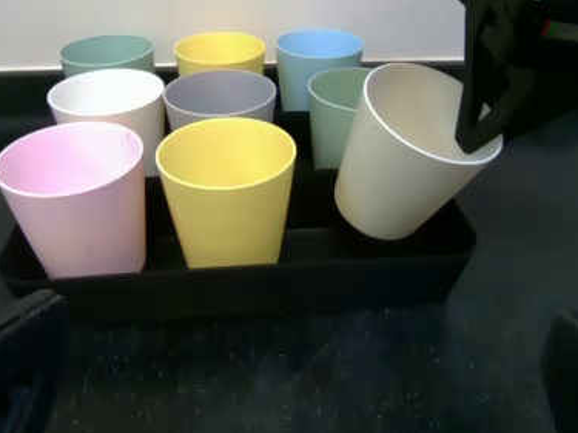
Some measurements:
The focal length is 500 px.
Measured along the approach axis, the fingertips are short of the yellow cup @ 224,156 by 0.20m.
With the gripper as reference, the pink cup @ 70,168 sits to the left.
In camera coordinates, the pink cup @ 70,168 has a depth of 0.29m.
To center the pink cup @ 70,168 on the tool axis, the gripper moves 0.13m to the left and 0.05m down.
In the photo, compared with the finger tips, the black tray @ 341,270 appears higher.
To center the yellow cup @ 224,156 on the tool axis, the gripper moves 0.05m to the left and 0.05m down.
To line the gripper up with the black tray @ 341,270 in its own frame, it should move 0.02m to the right and 0.09m down.
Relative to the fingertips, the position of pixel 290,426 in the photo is lower.
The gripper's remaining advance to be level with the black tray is 0.15m.
